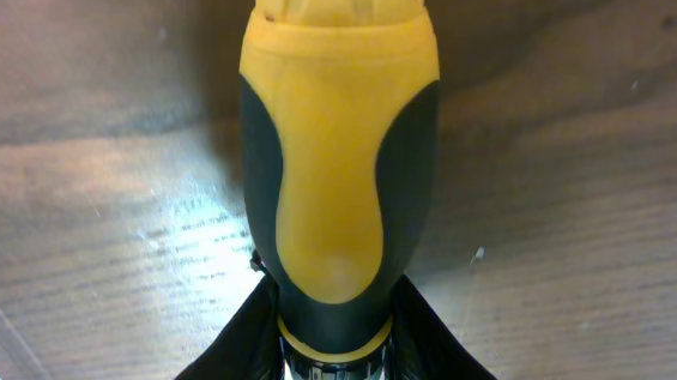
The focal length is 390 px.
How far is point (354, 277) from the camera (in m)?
0.066
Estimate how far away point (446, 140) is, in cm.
7.8
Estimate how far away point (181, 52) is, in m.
0.072
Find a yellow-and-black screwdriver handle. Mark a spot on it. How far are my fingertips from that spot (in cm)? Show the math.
Where the fingertips would meet: pixel (328, 305), depth ≈ 9.5 cm
Yellow-and-black screwdriver handle: pixel (339, 67), depth ≈ 5.7 cm
Ahead = object depth - fingertip depth = 5.7 - 9.5 = -3.8 cm
Right of the fingertips ≈ 0.2 cm
Down from the fingertips ≈ -4.9 cm
Straight-line distance = sqrt(ahead^2 + right^2 + down^2) = sqrt((-3.8)^2 + 0.2^2 + (-4.9)^2) = 6.2 cm
